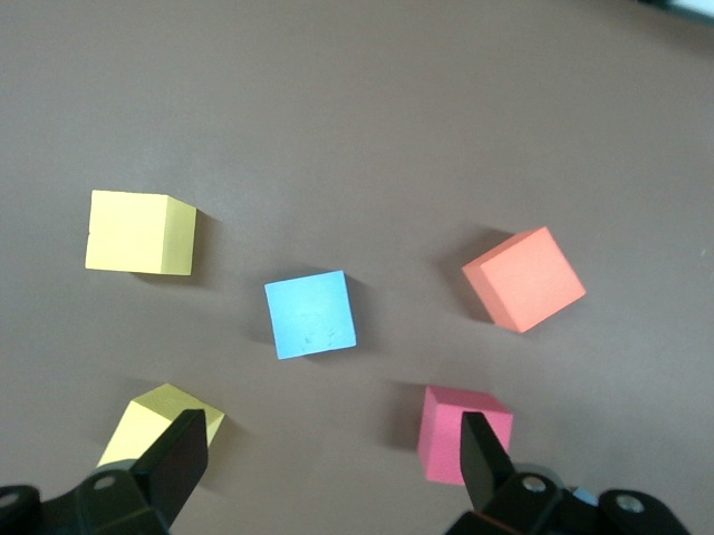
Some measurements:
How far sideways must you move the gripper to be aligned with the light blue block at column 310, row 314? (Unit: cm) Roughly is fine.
3 centimeters left
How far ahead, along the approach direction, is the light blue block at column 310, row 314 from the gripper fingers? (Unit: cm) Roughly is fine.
17 centimeters
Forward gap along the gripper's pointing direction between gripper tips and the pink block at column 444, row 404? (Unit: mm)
168 millimeters
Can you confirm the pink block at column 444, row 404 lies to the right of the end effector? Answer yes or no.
yes
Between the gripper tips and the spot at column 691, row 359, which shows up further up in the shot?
the spot at column 691, row 359
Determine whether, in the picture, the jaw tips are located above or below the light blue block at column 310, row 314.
below
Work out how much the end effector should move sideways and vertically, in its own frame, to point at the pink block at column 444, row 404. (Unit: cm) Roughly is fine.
8 centimeters right, 6 centimeters down
